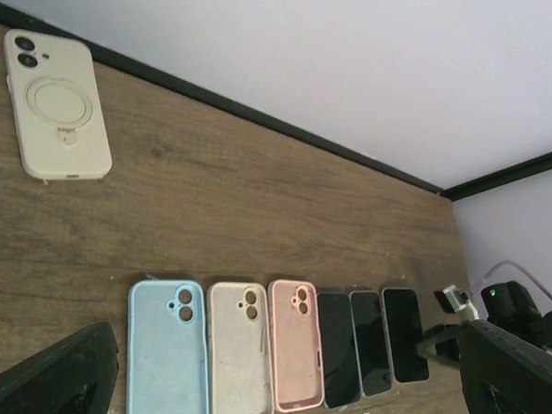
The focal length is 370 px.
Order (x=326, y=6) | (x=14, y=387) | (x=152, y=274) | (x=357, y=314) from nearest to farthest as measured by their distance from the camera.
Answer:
1. (x=14, y=387)
2. (x=152, y=274)
3. (x=326, y=6)
4. (x=357, y=314)

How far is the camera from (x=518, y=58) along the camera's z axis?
0.495 m

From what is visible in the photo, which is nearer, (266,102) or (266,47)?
(266,47)

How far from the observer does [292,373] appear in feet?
1.443

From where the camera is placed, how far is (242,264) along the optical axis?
0.449 meters

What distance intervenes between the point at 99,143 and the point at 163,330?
200 millimetres

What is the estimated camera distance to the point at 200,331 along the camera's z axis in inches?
15.05

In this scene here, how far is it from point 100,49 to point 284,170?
11.10 inches

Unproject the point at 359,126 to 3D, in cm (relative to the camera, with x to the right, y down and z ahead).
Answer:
(14.7, -14.2, 63.8)

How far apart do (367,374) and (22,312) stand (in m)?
0.427

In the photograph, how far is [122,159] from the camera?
1.299 ft

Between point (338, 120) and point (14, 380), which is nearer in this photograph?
point (14, 380)

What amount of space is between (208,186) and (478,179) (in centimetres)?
71.7

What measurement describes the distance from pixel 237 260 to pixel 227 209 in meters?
0.066

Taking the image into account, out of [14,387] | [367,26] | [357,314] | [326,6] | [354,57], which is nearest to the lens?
[14,387]

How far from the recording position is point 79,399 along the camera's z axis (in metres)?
0.082

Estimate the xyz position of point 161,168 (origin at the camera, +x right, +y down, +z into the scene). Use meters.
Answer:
(-0.132, -0.044, 0.422)

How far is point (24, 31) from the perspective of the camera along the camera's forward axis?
0.361 m

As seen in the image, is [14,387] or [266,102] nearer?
[14,387]

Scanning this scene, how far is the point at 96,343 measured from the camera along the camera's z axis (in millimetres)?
86

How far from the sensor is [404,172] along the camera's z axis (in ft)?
2.696

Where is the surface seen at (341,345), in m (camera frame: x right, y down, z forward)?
(0.090, 0.191, 0.498)

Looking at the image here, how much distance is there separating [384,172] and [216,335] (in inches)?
19.71
